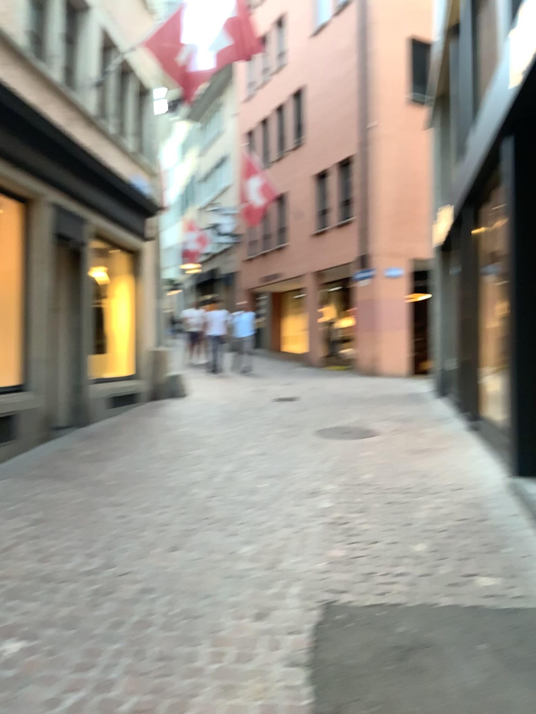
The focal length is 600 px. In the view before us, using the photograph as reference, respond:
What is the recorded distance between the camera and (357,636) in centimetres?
249

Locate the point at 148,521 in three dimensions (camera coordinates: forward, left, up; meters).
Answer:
(3.95, 0.78, -1.14)

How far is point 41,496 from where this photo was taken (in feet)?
14.8

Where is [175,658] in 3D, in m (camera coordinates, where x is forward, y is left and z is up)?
(2.34, 0.35, -1.21)

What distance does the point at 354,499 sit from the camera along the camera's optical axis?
4.37 metres

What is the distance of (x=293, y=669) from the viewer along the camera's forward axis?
2.25 metres

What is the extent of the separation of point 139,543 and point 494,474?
2.86 m

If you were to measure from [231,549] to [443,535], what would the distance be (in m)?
1.27

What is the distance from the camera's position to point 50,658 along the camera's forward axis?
93.5 inches

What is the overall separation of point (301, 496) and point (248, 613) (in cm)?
183

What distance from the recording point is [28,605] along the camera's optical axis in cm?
283

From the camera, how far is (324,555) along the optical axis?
3.35 metres

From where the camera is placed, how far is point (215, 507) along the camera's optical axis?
13.9 ft

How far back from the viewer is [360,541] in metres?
3.55

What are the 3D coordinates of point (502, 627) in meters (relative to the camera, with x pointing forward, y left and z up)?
(2.54, -1.00, -1.18)
